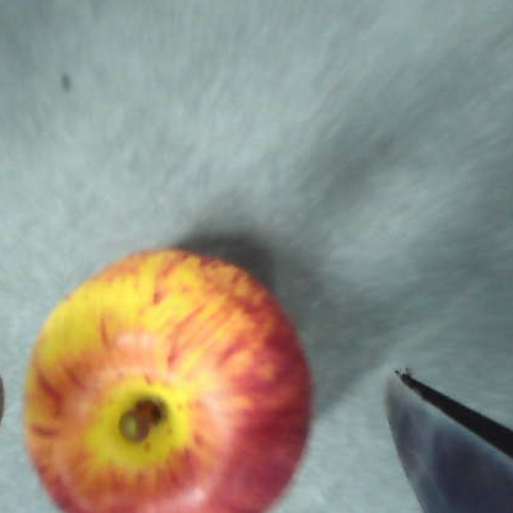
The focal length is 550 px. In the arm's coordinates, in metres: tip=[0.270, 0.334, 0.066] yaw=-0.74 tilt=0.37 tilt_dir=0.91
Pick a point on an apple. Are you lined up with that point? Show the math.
Apple: at (169, 389)
Going straight down, the gripper lands at: (201, 384)
Offset right in the image ≈ -0.007 m
Offset up in the image ≈ 0.000 m
Image right, in the arm's axes = (cos(yaw), sin(yaw)) = (cos(-0.74), sin(-0.74)) = (0.738, -0.674)
Image up, in the arm's axes = (-sin(yaw), cos(yaw)) = (0.674, 0.738)
Move = offset right × image right + offset up × image up = -0.007 × (0.738, -0.674) + 0.000 × (0.674, 0.738) = (-0.005, 0.005) m
Target = tip + move = (0.270, 0.334) + (-0.005, 0.005) = (0.265, 0.339) m
Length of the move = √((-0.005)² + 0.005²) = 0.007 m
Lined up (within 0.02 m)? 0.007 < 0.02, so yes
